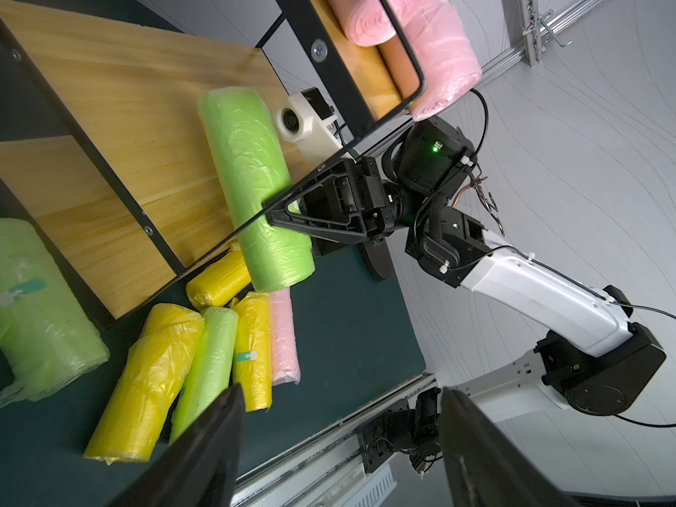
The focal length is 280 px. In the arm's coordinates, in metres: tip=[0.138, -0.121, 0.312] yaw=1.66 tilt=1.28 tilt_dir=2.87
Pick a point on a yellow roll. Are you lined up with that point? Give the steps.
Yellow roll: at (160, 354)
Spot straight below the gripper: (91, 447)
Error right in the picture ≈ 0.019 m
Error up in the picture ≈ 0.074 m
Picture right, in the arm's axes = (cos(yaw), sin(yaw)) = (cos(1.66), sin(1.66)) = (-0.089, 0.996)
Picture up, in the arm's axes = (-sin(yaw), cos(yaw)) = (-0.996, -0.089)
Move = error right · picture right + error up · picture up = 0.019 · (-0.089, 0.996) + 0.074 · (-0.996, -0.089) = (-0.075, 0.012) m
New position = tip + move = (0.138, -0.121) + (-0.075, 0.012) = (0.063, -0.109) m
Distance to move = √((-0.075)² + 0.012²) = 0.076 m
Lined up (within 0.02 m)? 0.076 ≥ 0.02, so no
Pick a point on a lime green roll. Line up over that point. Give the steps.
Lime green roll: at (45, 335)
Spot straight below the gripper: (91, 447)
Error right in the picture ≈ -0.068 m
Error up in the picture ≈ 0.067 m
Picture right, in the arm's axes = (cos(yaw), sin(yaw)) = (cos(1.66), sin(1.66)) = (-0.089, 0.996)
Picture up, in the arm's axes = (-sin(yaw), cos(yaw)) = (-0.996, -0.089)
Move = error right · picture right + error up · picture up = -0.068 · (-0.089, 0.996) + 0.067 · (-0.996, -0.089) = (-0.061, -0.074) m
New position = tip + move = (0.138, -0.121) + (-0.061, -0.074) = (0.077, -0.195) m
Distance to move = √((-0.061)² + (-0.074)²) = 0.096 m
Lined up already (within 0.02 m)? 0.096 ≥ 0.02, so no
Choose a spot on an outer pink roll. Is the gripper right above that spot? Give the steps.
Outer pink roll: at (284, 349)
Spot straight below the gripper: (91, 447)
Error right in the picture ≈ 0.174 m
Error up in the picture ≈ 0.117 m
Picture right, in the arm's axes = (cos(yaw), sin(yaw)) = (cos(1.66), sin(1.66)) = (-0.089, 0.996)
Picture up, in the arm's axes = (-sin(yaw), cos(yaw)) = (-0.996, -0.089)
Move = error right · picture right + error up · picture up = 0.174 · (-0.089, 0.996) + 0.117 · (-0.996, -0.089) = (-0.132, 0.163) m
New position = tip + move = (0.138, -0.121) + (-0.132, 0.163) = (0.006, 0.042) m
Distance to move = √((-0.132)² + 0.163²) = 0.210 m
Lined up (within 0.02 m)? 0.210 ≥ 0.02, so no
